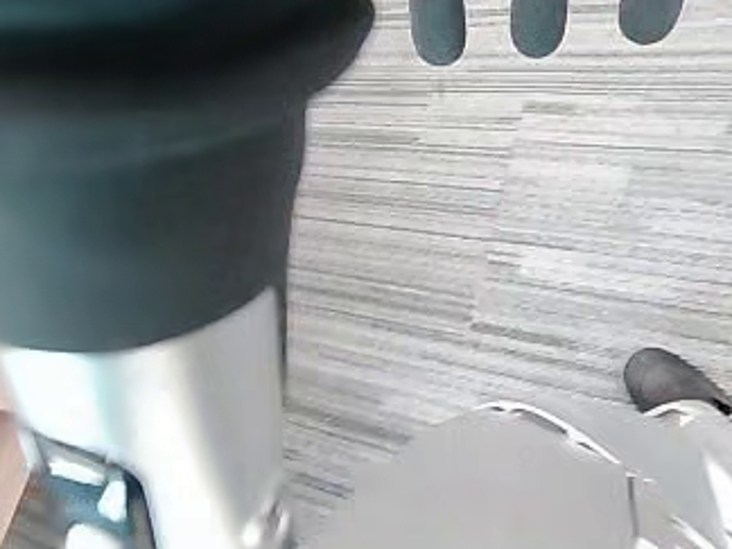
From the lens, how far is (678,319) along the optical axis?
0.61 meters

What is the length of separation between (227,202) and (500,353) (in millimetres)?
626

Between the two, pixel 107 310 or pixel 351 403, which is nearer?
pixel 107 310

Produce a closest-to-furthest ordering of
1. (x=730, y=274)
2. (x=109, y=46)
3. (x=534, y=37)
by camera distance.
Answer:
(x=109, y=46) < (x=534, y=37) < (x=730, y=274)

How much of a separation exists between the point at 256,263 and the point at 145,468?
2.5 cm

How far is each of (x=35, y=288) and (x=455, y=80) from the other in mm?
791

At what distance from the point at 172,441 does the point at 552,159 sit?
68.6 cm

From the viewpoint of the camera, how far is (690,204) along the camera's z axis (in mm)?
634

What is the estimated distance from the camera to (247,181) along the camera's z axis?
0.210 feet

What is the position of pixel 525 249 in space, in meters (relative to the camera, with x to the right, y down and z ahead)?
(0.157, -0.025, 0.694)

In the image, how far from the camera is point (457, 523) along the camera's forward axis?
7.65 inches

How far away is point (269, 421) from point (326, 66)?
0.136 feet

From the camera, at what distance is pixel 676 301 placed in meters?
0.61

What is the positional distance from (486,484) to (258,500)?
139mm

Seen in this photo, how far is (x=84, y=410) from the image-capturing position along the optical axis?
0.238 ft

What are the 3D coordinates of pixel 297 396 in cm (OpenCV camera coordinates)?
(-7.2, 12.9, 76.5)

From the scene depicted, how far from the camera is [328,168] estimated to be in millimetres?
855

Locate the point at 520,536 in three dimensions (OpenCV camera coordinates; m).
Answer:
(0.042, 0.071, 0.196)

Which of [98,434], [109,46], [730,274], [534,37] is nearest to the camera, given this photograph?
[109,46]

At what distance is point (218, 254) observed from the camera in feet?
0.22

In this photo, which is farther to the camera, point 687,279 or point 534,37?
point 687,279

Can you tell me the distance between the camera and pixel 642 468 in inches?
11.06

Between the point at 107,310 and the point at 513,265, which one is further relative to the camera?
the point at 513,265
